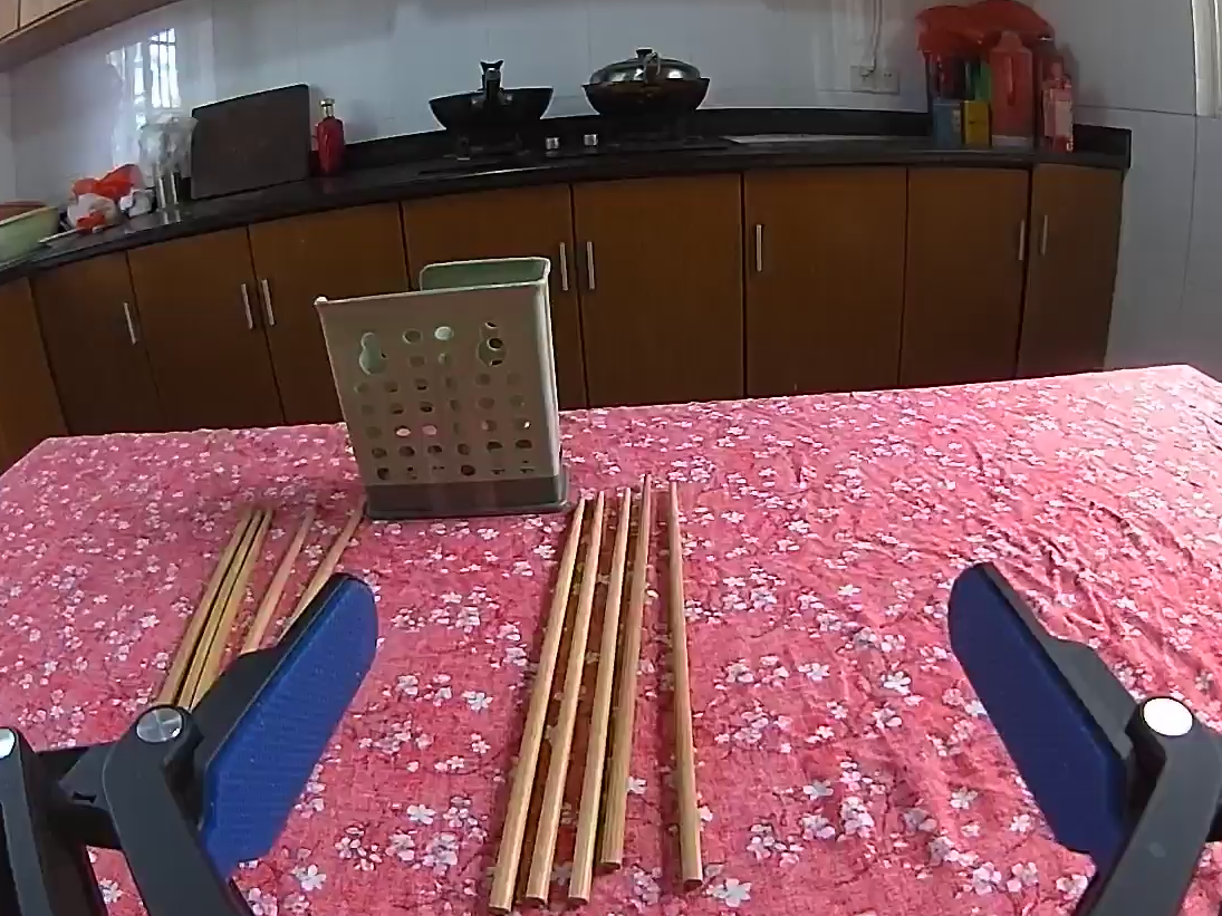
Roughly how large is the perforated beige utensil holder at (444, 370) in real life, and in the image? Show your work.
Real size ≈ 15.4 cm
Opposite edges: (431, 265), (452, 514)
Apparent size = √((452 - 431)² + (514 - 265)²) = 250 px
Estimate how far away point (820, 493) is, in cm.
41.9
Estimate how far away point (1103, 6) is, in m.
1.514
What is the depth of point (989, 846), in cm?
18.1
